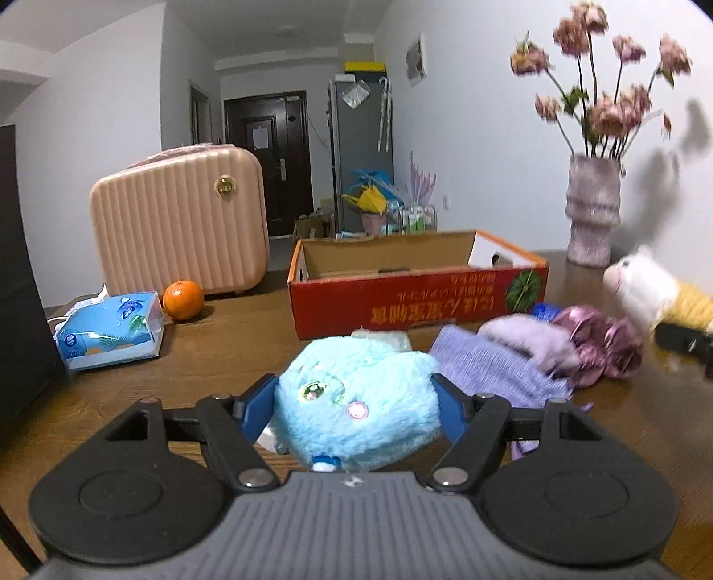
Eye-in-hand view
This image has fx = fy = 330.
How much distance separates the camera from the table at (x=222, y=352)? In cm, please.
Roughly 35.6 centimetres.

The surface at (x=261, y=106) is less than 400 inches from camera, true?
Yes

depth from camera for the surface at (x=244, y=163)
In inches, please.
I'd estimate 17.4 inches.

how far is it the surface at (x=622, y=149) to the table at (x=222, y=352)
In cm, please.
I get 82.0 centimetres.

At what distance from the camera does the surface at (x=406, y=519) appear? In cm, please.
Close to 4.8 centimetres.

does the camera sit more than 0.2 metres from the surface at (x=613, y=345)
Yes

